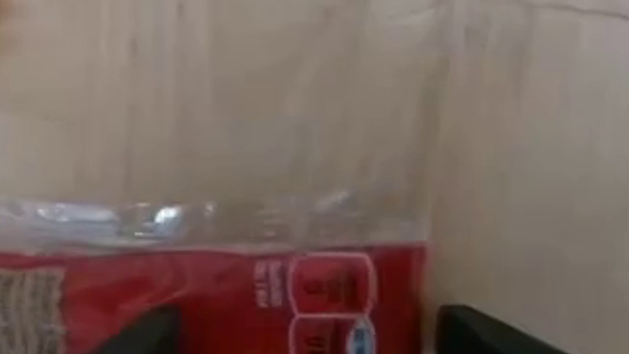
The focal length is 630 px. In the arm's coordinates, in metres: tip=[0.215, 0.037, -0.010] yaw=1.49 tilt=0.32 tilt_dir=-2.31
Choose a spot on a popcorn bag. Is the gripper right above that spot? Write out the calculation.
Popcorn bag: at (2, 284)
Spot straight below the gripper: (307, 329)
Offset right in the picture: about -0.048 m
Offset up in the picture: about 0.008 m
Picture right, in the arm's axes = (cos(yaw), sin(yaw)) = (cos(1.49), sin(1.49)) = (0.081, 0.997)
Picture up, in the arm's axes = (-sin(yaw), cos(yaw)) = (-0.997, 0.081)
Move = offset right * picture right + offset up * picture up = -0.048 * (0.081, 0.997) + 0.008 * (-0.997, 0.081) = (-0.012, -0.047) m
Goal = tip + move = (0.215, 0.037) + (-0.012, -0.047) = (0.203, -0.010) m
Length of the move = sqrt((-0.012)^2 + (-0.047)^2) = 0.049 m
Lined up (within 0.02 m)? 0.049 >= 0.02, so no
